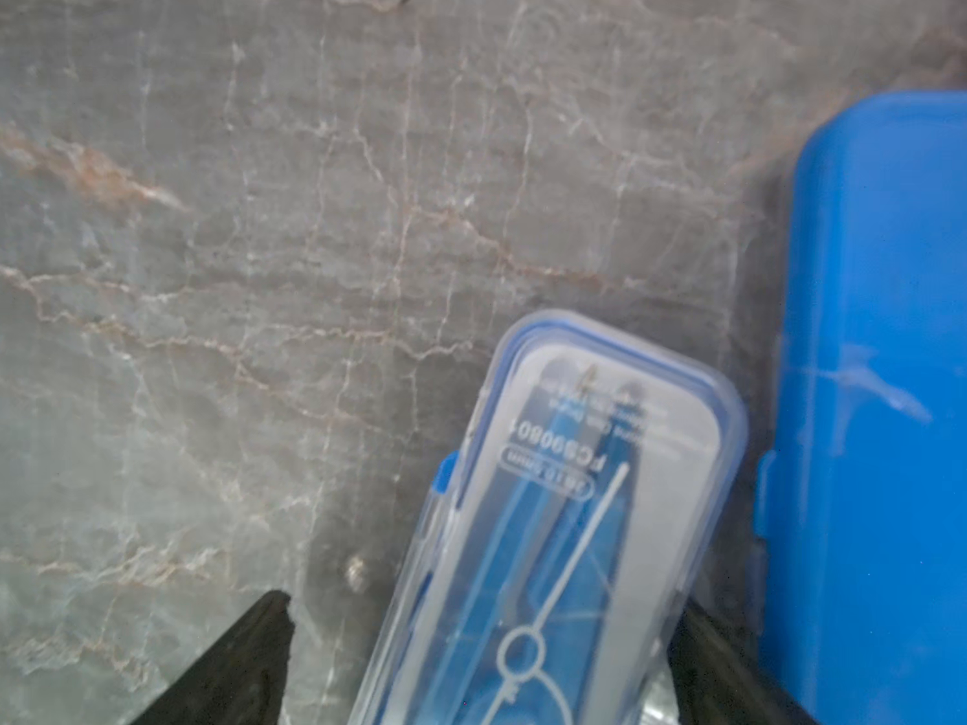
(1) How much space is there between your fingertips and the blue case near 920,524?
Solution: 8.3 cm
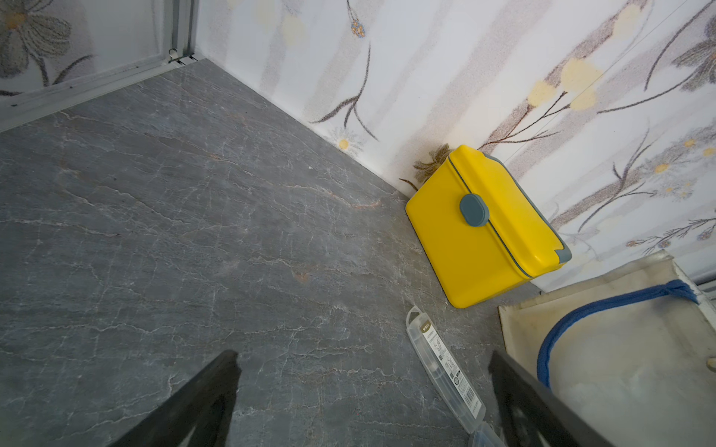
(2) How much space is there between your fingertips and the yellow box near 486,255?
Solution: 30.7 cm
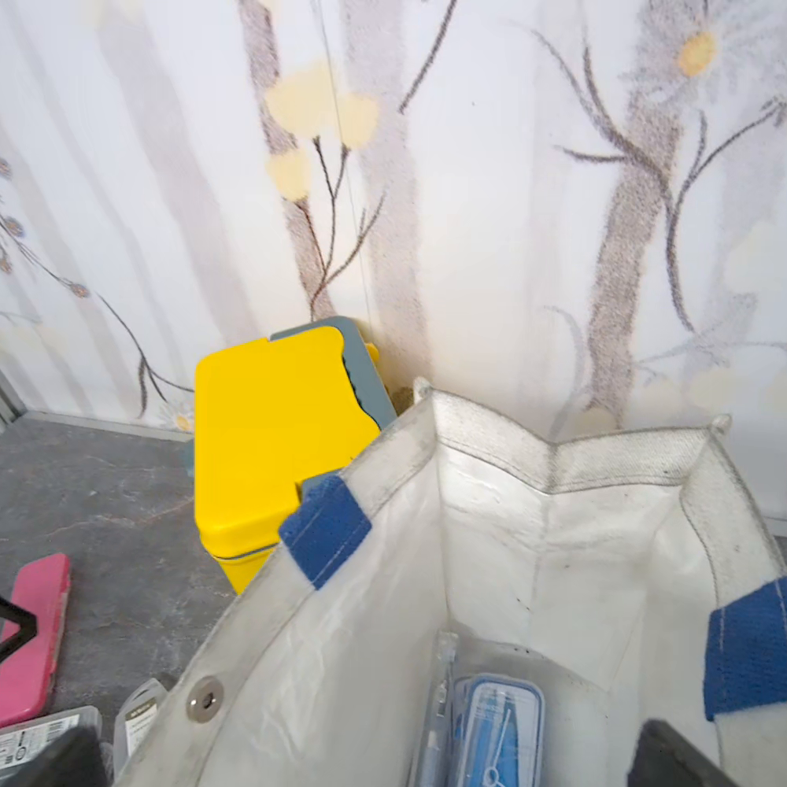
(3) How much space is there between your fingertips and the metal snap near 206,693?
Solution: 11.6 cm
